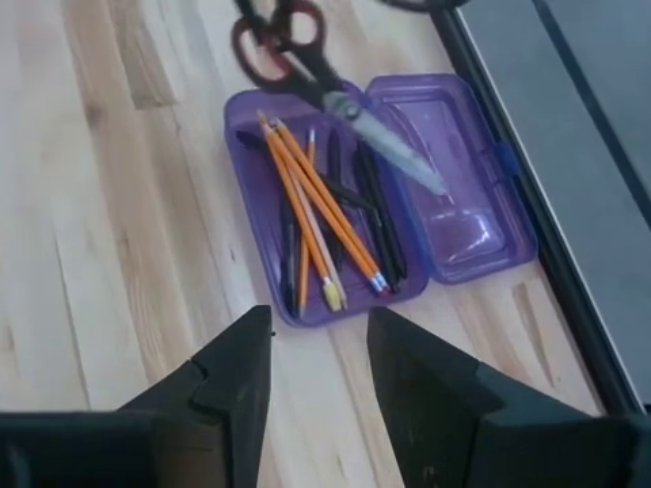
**If y counts upward from the bottom of the image, does min(y of the scissors near column 339, row 100, y of the pencils near column 308, row 210) equal the y of the scissors near column 339, row 100?**
No.

**If objects in the photo were listed from top to bottom, which of the pencils near column 308, row 210 or the scissors near column 339, row 100 would come earlier?**
The scissors.

